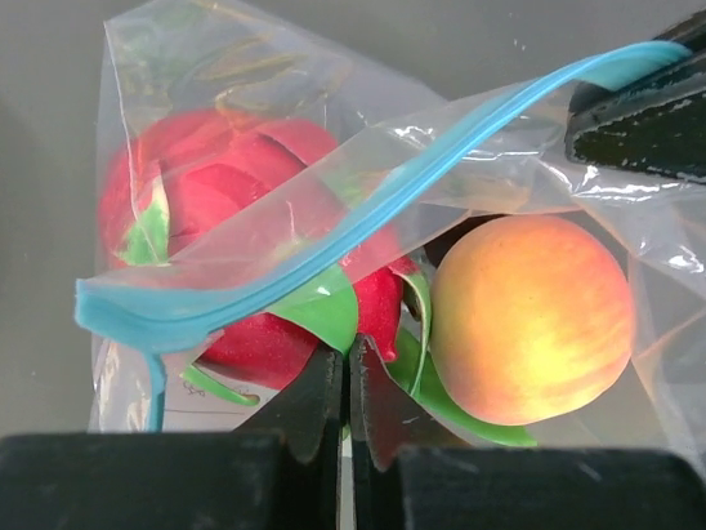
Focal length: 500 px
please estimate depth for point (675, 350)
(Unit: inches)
10.8 in
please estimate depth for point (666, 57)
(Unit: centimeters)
8.8 cm
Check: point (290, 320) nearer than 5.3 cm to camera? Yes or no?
no
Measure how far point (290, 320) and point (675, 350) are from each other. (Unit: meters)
0.247 m
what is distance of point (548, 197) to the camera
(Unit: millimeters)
180 mm
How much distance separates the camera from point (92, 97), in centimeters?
26.4 cm
